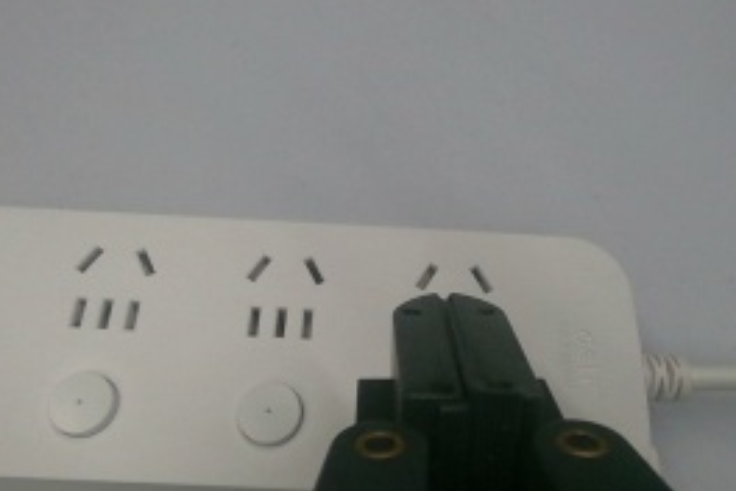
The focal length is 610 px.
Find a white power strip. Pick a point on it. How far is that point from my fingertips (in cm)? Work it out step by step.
Where the fingertips would meet: pixel (426, 341), depth: about 11.2 cm
White power strip: pixel (29, 344), depth: about 14.1 cm
Ahead = object depth - fingertip depth = 14.1 - 11.2 = 2.9 cm
Right of the fingertips: about -9.0 cm
Down from the fingertips: about 0.2 cm
Straight-line distance = sqrt(ahead^2 + right^2 + down^2) = sqrt(2.9^2 + (-9.0)^2 + 0.2^2) = 9.5 cm
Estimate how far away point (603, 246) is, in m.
0.20
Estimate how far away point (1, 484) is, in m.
0.14
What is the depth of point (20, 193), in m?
0.19
